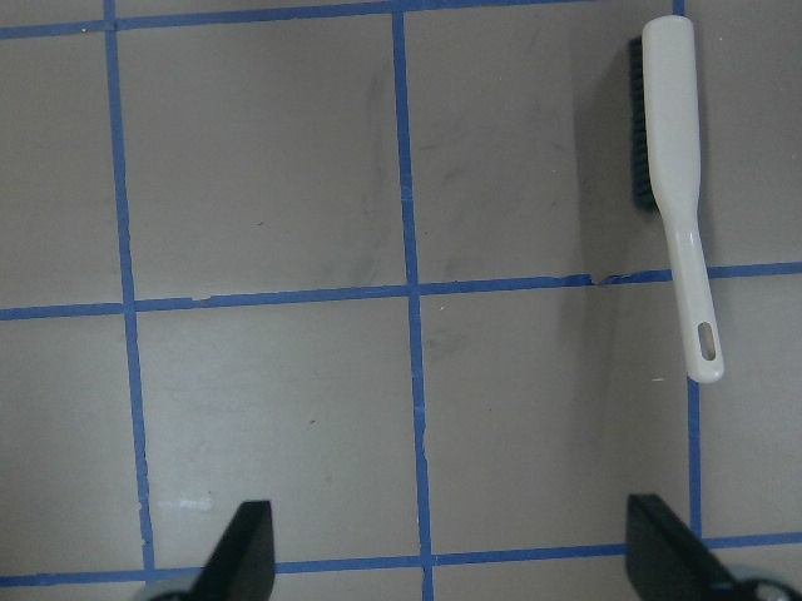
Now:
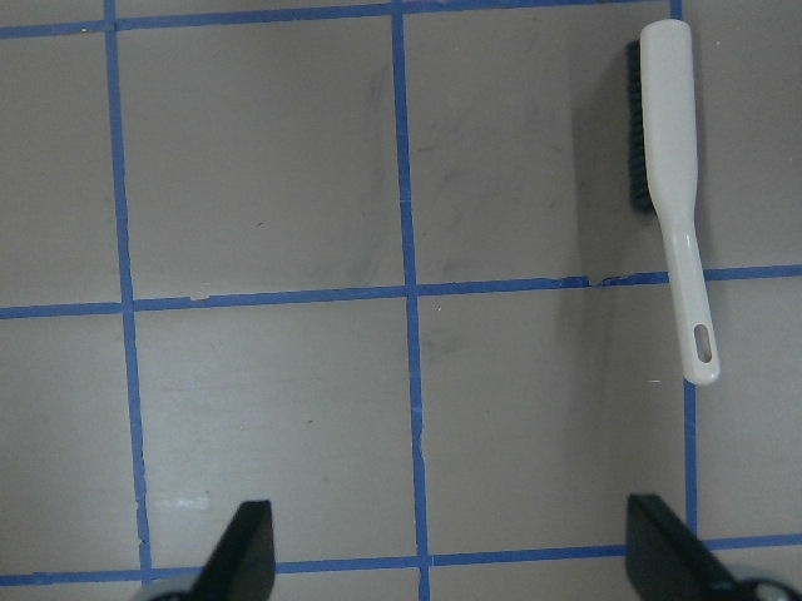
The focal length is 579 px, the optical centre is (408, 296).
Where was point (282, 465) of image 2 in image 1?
[285, 465]
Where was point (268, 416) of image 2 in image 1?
[271, 416]
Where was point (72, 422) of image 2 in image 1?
[74, 423]
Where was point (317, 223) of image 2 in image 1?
[318, 222]
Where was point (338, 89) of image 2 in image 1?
[339, 88]
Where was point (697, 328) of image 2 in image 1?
[701, 326]
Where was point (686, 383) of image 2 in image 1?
[689, 382]
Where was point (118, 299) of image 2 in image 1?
[120, 300]
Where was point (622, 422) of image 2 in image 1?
[625, 421]
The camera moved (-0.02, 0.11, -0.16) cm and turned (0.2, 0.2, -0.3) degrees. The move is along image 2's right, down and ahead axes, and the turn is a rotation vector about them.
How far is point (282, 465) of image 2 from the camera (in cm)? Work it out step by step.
Match in image 1: (285, 465)
Lens distortion: small
With the camera's turn undone = (285, 465) rotated by (-0.2, -0.2, 0.3) degrees = (282, 467)
Parallax in y = 467 − 465 = 2 px, too small to triangulate
Estimated depth ≈ 50.7 cm
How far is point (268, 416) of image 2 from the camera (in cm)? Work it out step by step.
Match in image 1: (271, 416)
Lens distortion: small
With the camera's turn undone = (271, 416) rotated by (-0.2, -0.2, 0.3) degrees = (268, 417)
Parallax in y = 417 − 416 = 1 px, too small to triangulate
Estimated depth ≈ 50.5 cm
